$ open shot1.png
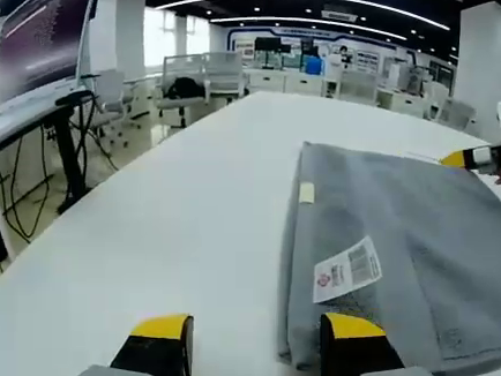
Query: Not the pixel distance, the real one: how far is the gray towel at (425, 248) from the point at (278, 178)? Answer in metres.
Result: 0.183 m
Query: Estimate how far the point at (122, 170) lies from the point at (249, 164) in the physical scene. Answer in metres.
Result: 0.180 m
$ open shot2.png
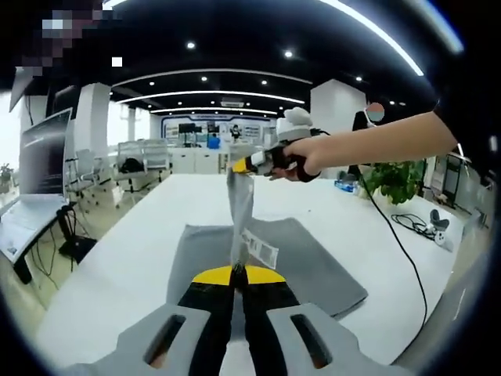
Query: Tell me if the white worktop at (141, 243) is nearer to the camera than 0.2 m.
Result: no
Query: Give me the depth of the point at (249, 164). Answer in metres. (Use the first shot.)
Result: 0.327 m
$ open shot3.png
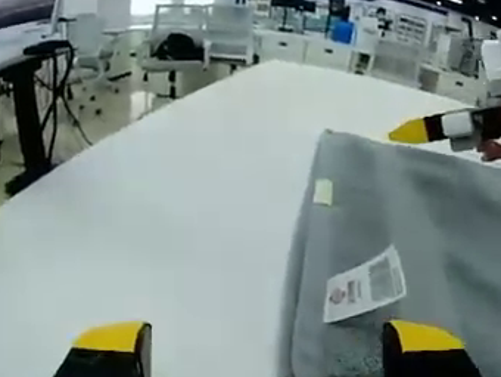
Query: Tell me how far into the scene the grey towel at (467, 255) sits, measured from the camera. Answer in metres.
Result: 0.206 m
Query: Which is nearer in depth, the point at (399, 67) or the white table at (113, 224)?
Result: the white table at (113, 224)
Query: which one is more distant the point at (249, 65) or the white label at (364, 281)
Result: the point at (249, 65)
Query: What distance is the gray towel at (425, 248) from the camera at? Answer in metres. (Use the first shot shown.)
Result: 0.181 m
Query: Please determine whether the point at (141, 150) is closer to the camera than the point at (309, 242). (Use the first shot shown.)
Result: no
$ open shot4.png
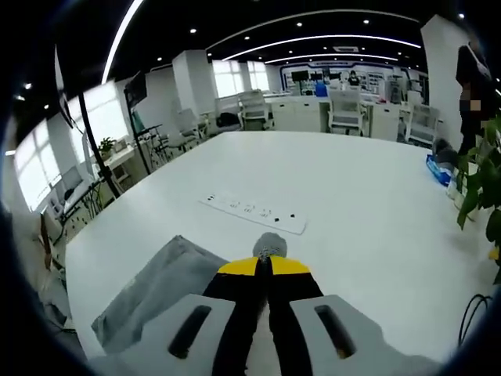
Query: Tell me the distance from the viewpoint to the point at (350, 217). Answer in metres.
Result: 0.296 m
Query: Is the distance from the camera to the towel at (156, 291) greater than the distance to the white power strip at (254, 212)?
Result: no
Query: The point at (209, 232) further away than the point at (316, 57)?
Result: no
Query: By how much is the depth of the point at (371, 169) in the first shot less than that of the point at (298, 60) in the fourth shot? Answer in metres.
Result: 5.304 m
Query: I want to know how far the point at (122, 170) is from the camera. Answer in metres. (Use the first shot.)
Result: 0.313 m
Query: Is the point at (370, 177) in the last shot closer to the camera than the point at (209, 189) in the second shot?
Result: yes
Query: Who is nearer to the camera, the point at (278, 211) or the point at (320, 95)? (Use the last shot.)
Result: the point at (278, 211)
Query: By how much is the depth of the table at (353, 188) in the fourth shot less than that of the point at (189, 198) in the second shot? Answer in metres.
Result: 0.301 m
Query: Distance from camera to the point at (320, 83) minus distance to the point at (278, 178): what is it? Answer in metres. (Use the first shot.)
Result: 2.113 m
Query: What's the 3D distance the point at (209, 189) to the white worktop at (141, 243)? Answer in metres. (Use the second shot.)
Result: 0.483 m
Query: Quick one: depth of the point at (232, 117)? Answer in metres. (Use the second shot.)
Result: 5.273 m
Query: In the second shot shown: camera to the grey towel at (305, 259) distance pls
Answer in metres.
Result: 0.349 m
